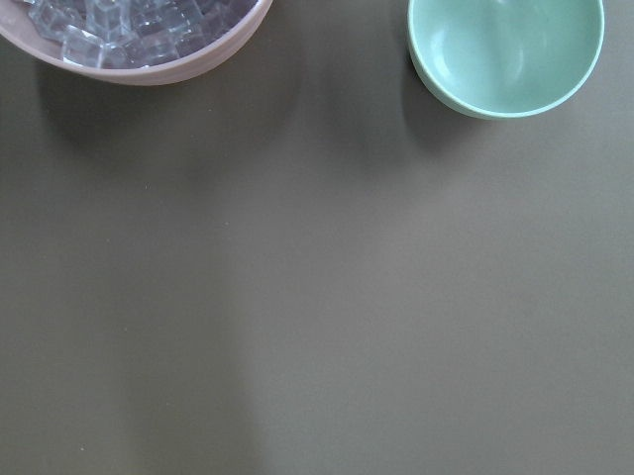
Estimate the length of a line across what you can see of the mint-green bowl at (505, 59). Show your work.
Physical size: about 12.4 cm
Opposite edges: (411, 59), (597, 59)
Size in the image = 597 - 411 = 186 px
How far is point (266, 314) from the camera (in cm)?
35.2
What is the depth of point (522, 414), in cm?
36.0
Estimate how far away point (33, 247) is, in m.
0.345
